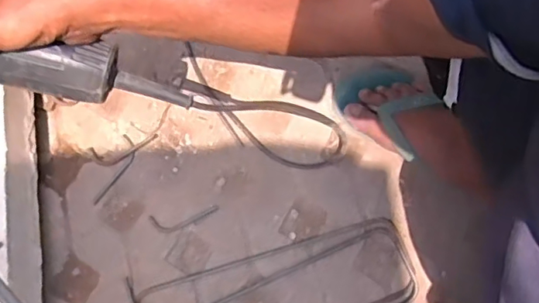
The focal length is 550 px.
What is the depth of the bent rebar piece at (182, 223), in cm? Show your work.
Endpoints: (149, 219), (219, 208)
True size ≈ 9.3 cm
Apparent size = √((219 - 149)² + (219 - 208)²) = 71 px
Depth = focal length · true size / apparent size = 550 · 9.3 / 71 = 72.0 cm
